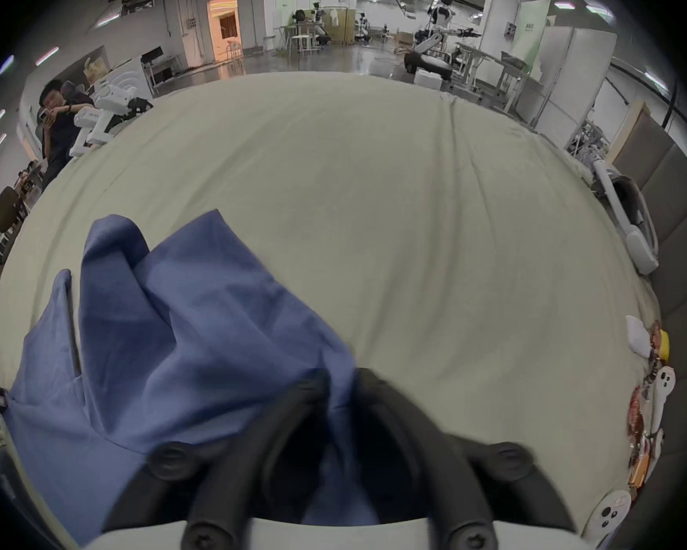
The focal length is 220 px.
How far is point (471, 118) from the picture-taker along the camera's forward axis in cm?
29.4

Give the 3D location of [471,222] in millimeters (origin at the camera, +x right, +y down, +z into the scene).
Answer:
(104, -43, 160)

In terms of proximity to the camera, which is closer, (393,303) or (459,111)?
(393,303)

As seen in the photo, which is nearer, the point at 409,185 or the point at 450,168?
the point at 409,185

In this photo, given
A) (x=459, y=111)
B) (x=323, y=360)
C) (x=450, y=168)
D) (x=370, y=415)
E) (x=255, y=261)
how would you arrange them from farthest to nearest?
(x=459, y=111) → (x=450, y=168) → (x=255, y=261) → (x=323, y=360) → (x=370, y=415)

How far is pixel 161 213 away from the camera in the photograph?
15.0 cm

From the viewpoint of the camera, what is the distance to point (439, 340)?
115 millimetres

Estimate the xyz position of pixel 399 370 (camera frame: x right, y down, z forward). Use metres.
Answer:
(0.029, 0.049, 0.106)

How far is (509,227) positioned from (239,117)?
0.355 metres

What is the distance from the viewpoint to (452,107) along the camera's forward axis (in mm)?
313

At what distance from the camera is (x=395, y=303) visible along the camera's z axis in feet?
0.406

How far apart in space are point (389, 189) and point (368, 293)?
9.3 centimetres

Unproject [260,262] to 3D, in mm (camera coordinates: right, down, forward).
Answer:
(-51, -8, 130)

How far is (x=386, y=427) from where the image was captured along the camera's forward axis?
0.203 ft

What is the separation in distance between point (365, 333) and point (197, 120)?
1.304 feet

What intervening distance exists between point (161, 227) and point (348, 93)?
346mm

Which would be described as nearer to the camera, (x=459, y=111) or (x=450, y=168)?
(x=450, y=168)

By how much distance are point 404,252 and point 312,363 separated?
0.288 feet

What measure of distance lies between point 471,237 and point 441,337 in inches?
3.33

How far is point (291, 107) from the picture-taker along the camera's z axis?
25.3 cm

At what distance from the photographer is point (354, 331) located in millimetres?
115

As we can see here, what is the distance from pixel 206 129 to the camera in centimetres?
22.9

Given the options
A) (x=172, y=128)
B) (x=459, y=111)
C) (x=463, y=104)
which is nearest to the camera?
(x=172, y=128)
